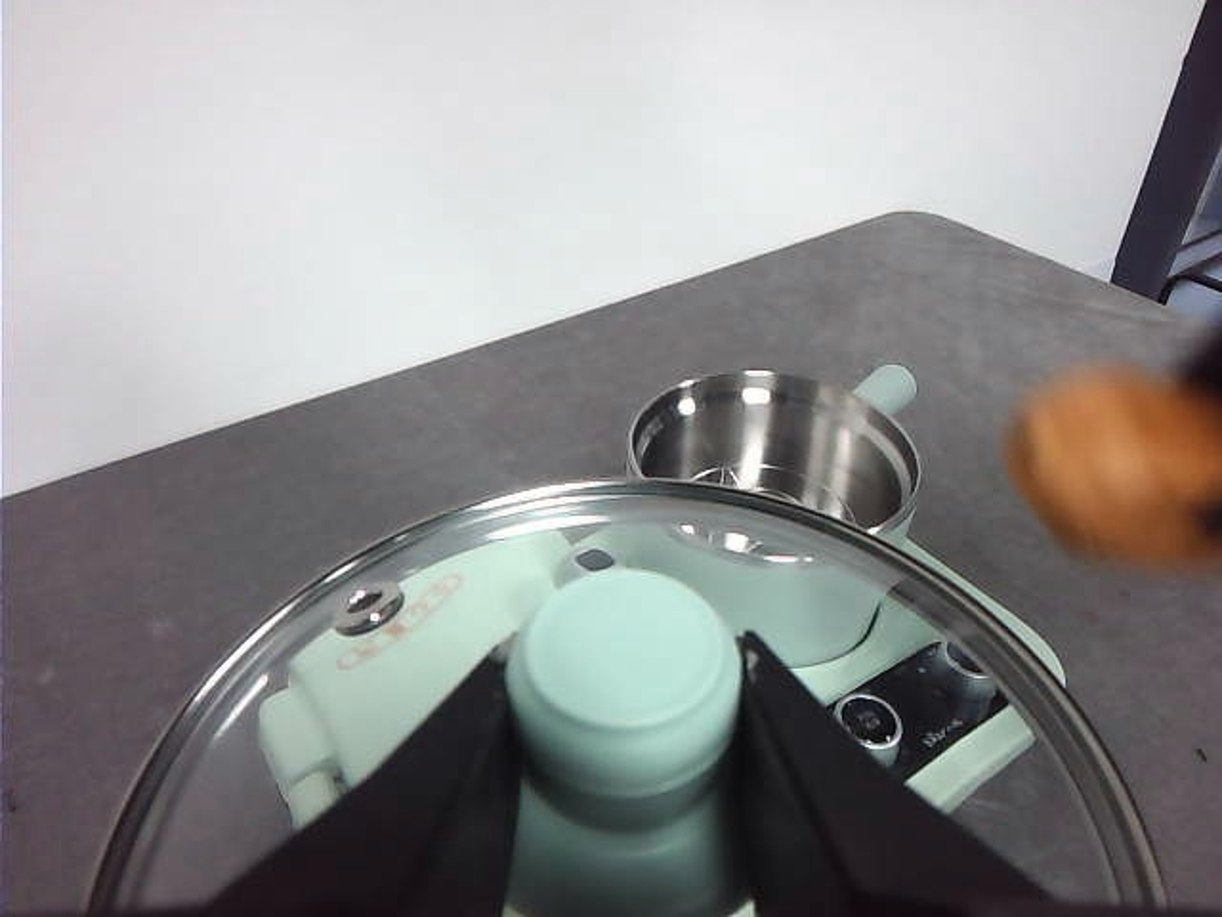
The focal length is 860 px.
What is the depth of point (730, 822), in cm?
11.3
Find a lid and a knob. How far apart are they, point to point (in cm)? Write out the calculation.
Lid: pixel (600, 583), depth ≈ 12.0 cm
Knob: pixel (871, 721), depth ≈ 40.9 cm
Difference in the image plane ≈ 15.9 cm
Depth difference = 40.9 - 12.0 = 28.9 cm
Distance = sqrt(difference in the image plane^2 + depth difference^2) = sqrt(15.9^2 + 28.9^2) = 33.0 cm
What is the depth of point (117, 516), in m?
0.628
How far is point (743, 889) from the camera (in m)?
0.114
